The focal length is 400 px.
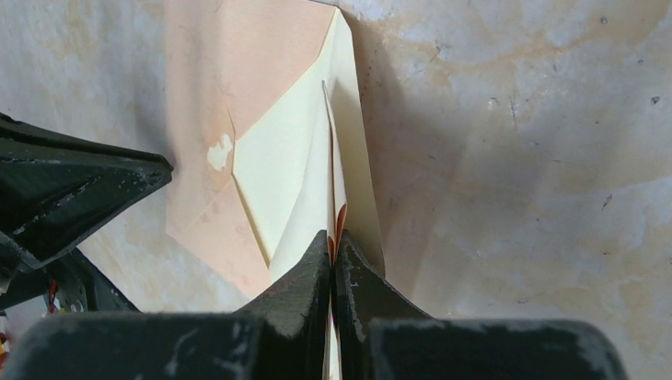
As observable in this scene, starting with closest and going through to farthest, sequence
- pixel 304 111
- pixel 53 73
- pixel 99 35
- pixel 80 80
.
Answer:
pixel 304 111 < pixel 99 35 < pixel 80 80 < pixel 53 73

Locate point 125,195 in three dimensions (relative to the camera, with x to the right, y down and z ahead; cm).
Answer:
(-11.9, 0.3, 22.7)

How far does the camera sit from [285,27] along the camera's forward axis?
0.538ft

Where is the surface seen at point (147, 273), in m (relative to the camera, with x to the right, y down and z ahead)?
(-0.145, 0.065, 0.310)

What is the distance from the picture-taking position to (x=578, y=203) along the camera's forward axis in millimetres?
114

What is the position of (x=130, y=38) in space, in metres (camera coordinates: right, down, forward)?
(-0.123, -0.091, 0.238)

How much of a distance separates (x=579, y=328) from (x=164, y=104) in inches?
9.57

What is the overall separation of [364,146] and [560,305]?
0.275 ft

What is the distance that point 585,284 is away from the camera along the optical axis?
11.9 cm

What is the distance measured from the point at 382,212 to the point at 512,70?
0.070 meters

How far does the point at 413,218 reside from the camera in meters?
0.150

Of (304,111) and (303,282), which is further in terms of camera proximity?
(304,111)

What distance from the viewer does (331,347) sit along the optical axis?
112mm

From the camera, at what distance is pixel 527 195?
0.402 feet

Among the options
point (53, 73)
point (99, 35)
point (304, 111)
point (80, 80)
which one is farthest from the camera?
point (53, 73)

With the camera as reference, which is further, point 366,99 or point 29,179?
point 29,179

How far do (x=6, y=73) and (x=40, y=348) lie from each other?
485 mm

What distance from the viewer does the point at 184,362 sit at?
32 millimetres

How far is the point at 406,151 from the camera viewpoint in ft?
0.474

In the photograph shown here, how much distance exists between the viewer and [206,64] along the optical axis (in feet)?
0.659

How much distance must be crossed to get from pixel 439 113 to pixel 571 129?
0.040 metres

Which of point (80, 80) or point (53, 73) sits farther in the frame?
point (53, 73)

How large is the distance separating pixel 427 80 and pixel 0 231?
0.212m
